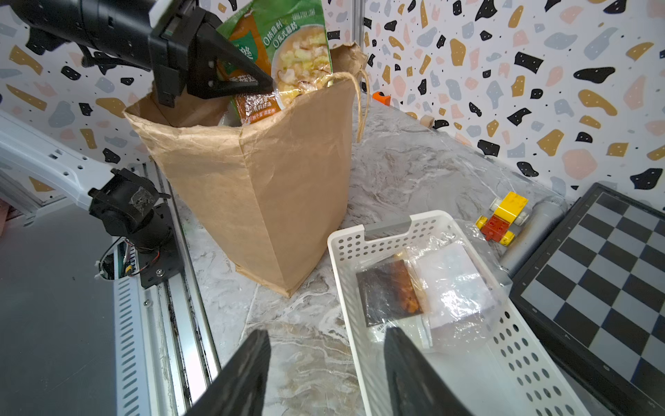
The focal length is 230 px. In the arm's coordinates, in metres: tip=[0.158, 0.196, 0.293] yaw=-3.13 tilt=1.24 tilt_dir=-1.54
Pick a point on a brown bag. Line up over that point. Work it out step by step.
Brown bag: pixel (259, 178)
Going straight down, the gripper lands: below the image
Error right in the image ≈ -0.075 m
Error up in the image ≈ 0.156 m
Image right, in the arm's axes = (cos(yaw), sin(yaw)) = (cos(-3.13), sin(-3.13)) = (-1.000, -0.012)
Image up, in the arm's axes = (-sin(yaw), cos(yaw)) = (0.012, -1.000)
Move = error right · image right + error up · image up = -0.075 · (-1.000, -0.012) + 0.156 · (0.012, -1.000) = (0.077, -0.155) m
Goal = tip + move = (0.158, 0.196) + (0.077, -0.155) = (0.235, 0.041) m
Length of the move = √(0.077² + (-0.155)²) = 0.173 m
Lined up before moving (within 0.02 m)? 0.173 ≥ 0.02, so no
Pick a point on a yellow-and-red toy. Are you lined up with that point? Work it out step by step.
Yellow-and-red toy: pixel (509, 214)
Going straight down, the gripper lands: below the image
Error right in the image ≈ 0.305 m
Error up in the image ≈ 0.250 m
Image right, in the arm's axes = (cos(yaw), sin(yaw)) = (cos(-3.13), sin(-3.13)) = (-1.000, -0.012)
Image up, in the arm's axes = (-sin(yaw), cos(yaw)) = (0.012, -1.000)
Move = error right · image right + error up · image up = 0.305 · (-1.000, -0.012) + 0.250 · (0.012, -1.000) = (-0.302, -0.254) m
Goal = tip + move = (0.158, 0.196) + (-0.302, -0.254) = (-0.144, -0.058) m
Length of the move = √((-0.302)² + (-0.254)²) = 0.395 m
Lined up (within 0.02 m)? 0.395 ≥ 0.02, so no
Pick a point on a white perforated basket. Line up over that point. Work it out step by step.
White perforated basket: pixel (506, 379)
Going straight down, the gripper lands: below the image
Error right in the image ≈ 0.219 m
Error up in the image ≈ 0.035 m
Image right, in the arm's axes = (cos(yaw), sin(yaw)) = (cos(-3.13), sin(-3.13)) = (-1.000, -0.012)
Image up, in the arm's axes = (-sin(yaw), cos(yaw)) = (0.012, -1.000)
Move = error right · image right + error up · image up = 0.219 · (-1.000, -0.012) + 0.035 · (0.012, -1.000) = (-0.219, -0.038) m
Goal = tip + move = (0.158, 0.196) + (-0.219, -0.038) = (-0.061, 0.158) m
Length of the move = √((-0.219)² + (-0.038)²) = 0.222 m
Lined up before moving (within 0.02 m)? 0.222 ≥ 0.02, so no
